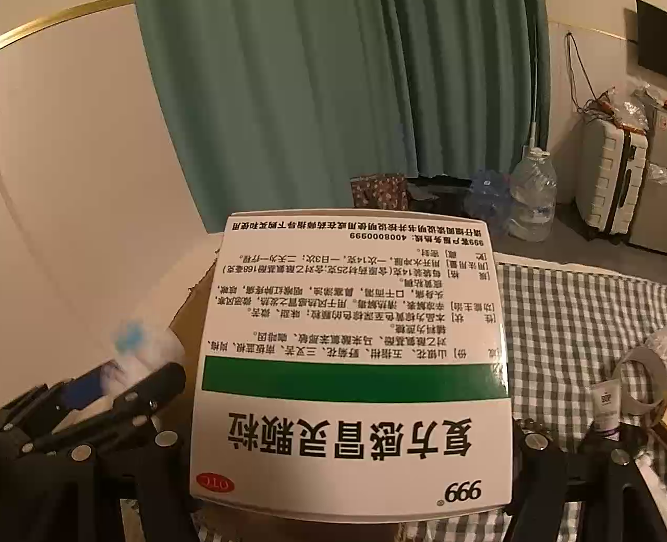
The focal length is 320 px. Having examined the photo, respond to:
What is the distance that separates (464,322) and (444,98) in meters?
1.984

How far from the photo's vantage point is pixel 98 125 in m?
0.378

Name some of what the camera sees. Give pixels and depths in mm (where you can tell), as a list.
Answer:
- white-and-green medicine carton (352,357): 70 mm
- checked cloth (561,336): 320 mm
- small tube (605,404): 192 mm
- tape roll (642,378)

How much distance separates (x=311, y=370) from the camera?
0.069 meters

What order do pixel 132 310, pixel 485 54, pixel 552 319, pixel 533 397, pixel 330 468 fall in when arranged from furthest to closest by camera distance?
1. pixel 485 54
2. pixel 132 310
3. pixel 552 319
4. pixel 533 397
5. pixel 330 468

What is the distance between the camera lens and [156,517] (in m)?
0.043

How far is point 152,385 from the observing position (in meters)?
0.134

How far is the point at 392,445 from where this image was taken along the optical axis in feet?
0.197

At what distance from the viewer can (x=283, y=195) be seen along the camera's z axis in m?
0.951

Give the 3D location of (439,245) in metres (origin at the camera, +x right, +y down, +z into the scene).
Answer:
(0.028, -0.007, 0.082)

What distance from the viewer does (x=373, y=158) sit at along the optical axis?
65.41 inches

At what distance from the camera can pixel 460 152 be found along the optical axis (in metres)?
1.811

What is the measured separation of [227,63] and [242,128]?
187mm

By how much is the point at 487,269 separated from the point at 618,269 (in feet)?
5.533

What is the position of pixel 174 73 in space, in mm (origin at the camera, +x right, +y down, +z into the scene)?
(-370, -458, 572)

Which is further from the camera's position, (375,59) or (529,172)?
(375,59)

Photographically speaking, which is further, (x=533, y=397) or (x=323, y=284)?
(x=533, y=397)

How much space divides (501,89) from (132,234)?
74.07 inches
